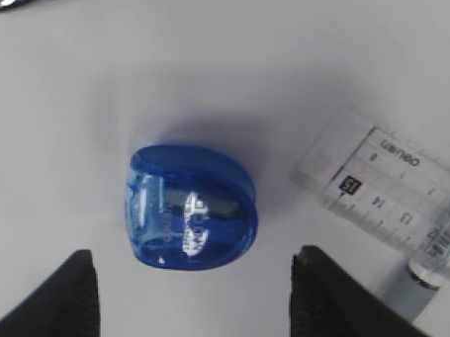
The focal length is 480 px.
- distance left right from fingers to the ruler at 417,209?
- 65 mm right, approximately.
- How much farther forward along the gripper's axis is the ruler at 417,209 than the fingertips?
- The ruler at 417,209 is 21 mm ahead.
